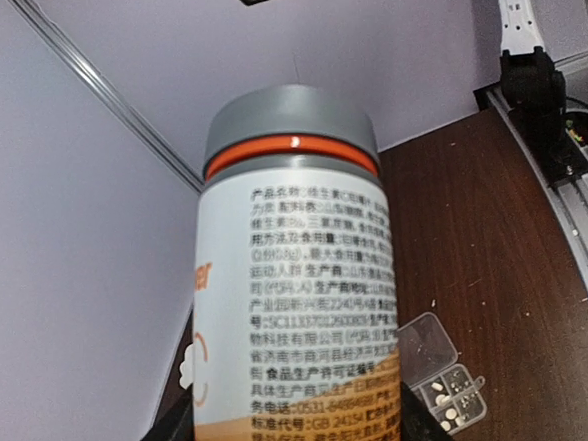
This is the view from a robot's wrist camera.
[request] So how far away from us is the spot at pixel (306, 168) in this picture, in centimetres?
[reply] 7
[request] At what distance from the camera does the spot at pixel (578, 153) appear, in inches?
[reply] 14
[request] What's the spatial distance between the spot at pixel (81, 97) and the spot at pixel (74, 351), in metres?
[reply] 0.58
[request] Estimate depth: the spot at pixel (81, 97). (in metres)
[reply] 0.67
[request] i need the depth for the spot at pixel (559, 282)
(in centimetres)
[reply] 29
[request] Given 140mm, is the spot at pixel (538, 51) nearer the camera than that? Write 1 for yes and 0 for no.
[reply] 0
